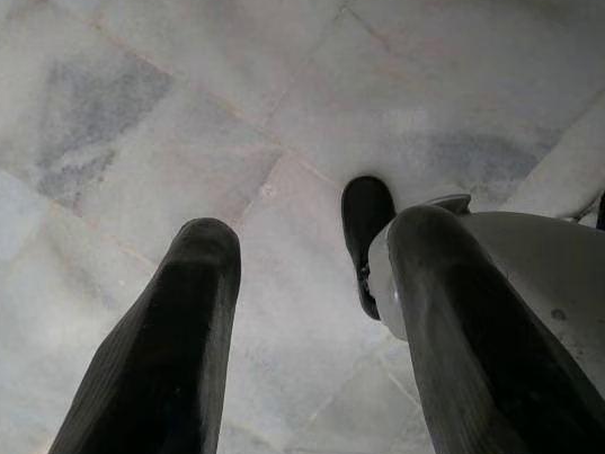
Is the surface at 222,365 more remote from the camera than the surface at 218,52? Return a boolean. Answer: False
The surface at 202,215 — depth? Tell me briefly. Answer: About 0.657 m.
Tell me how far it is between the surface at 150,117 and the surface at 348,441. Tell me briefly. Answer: roughly 0.561 m
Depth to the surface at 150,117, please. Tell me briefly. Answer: That's 0.638 m.
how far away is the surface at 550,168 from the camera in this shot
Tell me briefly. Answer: The surface at 550,168 sits about 0.615 m away.
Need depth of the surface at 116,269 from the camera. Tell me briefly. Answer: Estimated at 0.685 m.
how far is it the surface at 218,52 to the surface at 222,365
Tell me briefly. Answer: roughly 0.605 m
